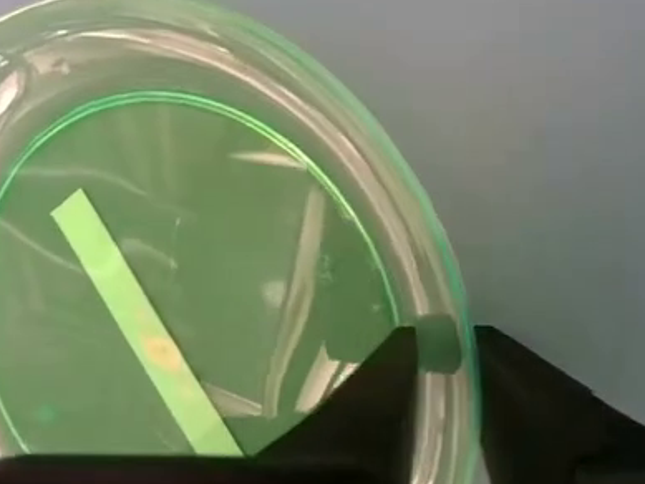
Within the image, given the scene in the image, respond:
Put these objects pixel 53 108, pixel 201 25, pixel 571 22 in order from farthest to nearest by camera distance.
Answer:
1. pixel 53 108
2. pixel 201 25
3. pixel 571 22

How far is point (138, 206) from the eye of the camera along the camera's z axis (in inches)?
5.15

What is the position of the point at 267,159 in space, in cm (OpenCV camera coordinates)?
(-1.1, -1.7, 11.7)

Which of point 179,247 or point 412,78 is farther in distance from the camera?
point 179,247

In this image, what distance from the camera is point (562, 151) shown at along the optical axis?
0.092 meters

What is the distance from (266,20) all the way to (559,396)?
0.087 m

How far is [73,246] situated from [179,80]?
51mm

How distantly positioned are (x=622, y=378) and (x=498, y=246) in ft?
0.113

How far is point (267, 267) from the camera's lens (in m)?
0.120

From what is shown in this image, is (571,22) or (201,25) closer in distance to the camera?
(571,22)

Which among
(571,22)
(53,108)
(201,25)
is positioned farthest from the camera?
(53,108)

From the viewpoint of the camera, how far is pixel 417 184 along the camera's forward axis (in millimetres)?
102

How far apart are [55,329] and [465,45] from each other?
0.402 feet

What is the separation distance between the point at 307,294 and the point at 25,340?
0.085 metres

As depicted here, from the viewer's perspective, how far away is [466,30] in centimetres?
9.5

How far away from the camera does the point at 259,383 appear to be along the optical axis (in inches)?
4.92

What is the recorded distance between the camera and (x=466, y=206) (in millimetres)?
101

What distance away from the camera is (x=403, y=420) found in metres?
0.068

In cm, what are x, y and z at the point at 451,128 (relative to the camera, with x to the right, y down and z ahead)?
(2.4, -2.1, 9.9)

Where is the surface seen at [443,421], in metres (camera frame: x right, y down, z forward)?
(0.025, 0.037, 0.106)

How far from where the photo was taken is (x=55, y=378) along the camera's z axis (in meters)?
0.150

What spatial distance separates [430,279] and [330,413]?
4.5 cm
